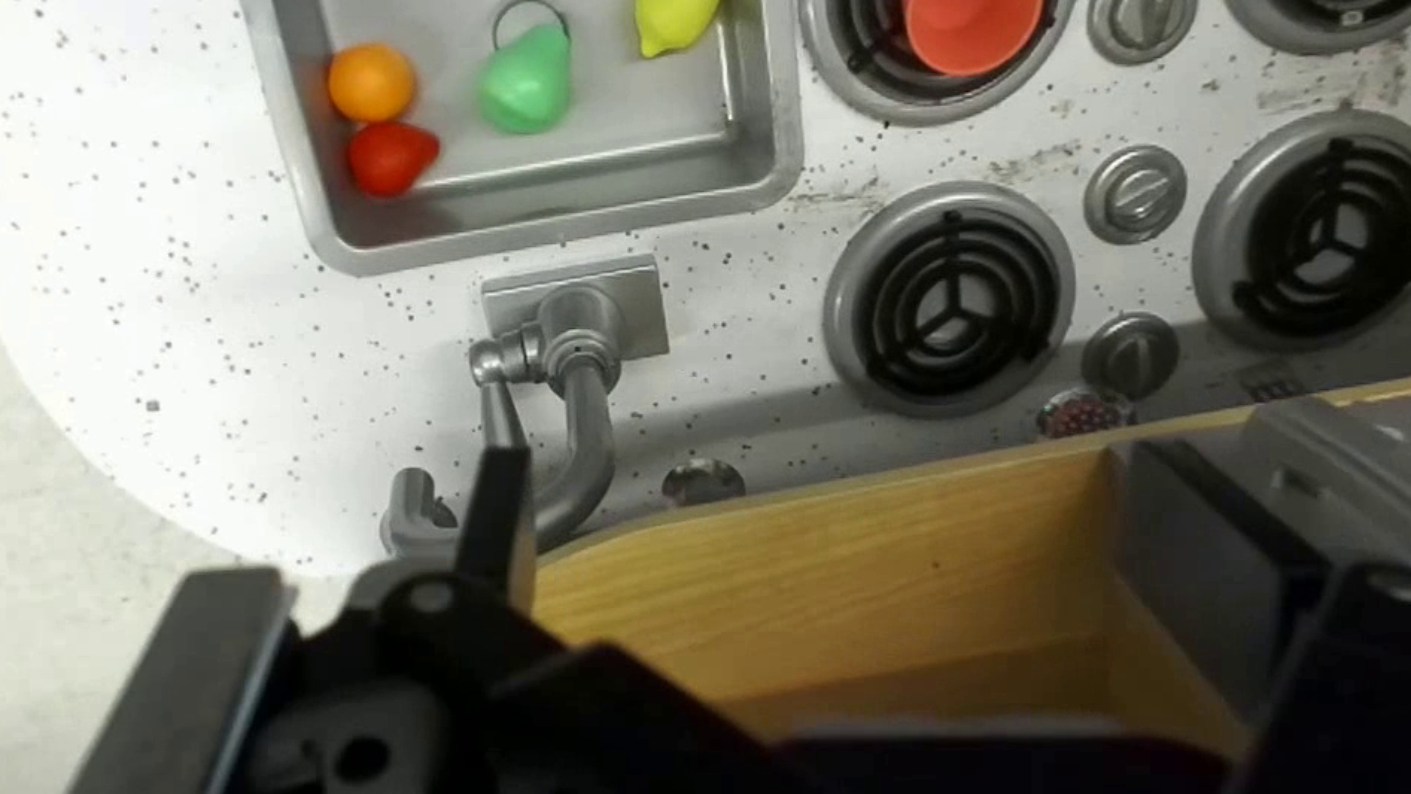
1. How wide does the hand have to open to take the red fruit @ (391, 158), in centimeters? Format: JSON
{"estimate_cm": 4.3}
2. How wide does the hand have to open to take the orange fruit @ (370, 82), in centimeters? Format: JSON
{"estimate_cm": 4.4}
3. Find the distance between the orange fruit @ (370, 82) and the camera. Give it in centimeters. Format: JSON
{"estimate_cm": 53.9}
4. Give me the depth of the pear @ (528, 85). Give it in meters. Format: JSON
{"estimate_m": 0.535}
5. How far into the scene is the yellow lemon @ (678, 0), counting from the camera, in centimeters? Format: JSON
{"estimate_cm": 53.3}
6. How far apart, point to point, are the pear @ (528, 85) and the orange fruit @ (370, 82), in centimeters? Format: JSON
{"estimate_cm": 7.8}
